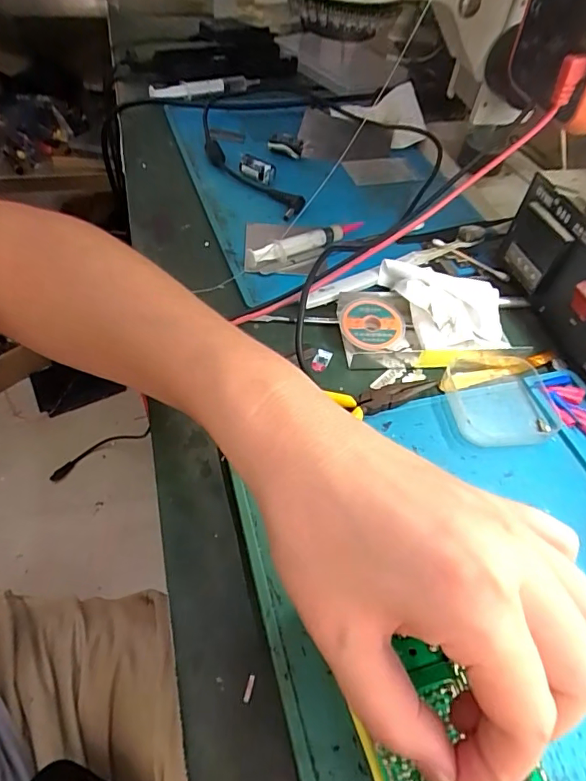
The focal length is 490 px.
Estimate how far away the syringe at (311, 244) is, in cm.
40.3
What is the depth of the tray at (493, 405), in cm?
32.0
